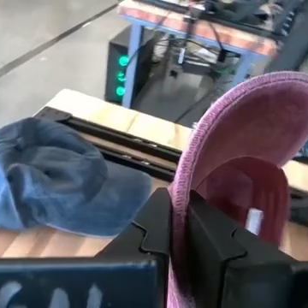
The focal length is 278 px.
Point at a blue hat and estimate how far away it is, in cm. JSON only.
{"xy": [44, 174], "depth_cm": 38.4}
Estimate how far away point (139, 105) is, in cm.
202.0
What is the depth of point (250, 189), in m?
0.17
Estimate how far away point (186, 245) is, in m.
0.09
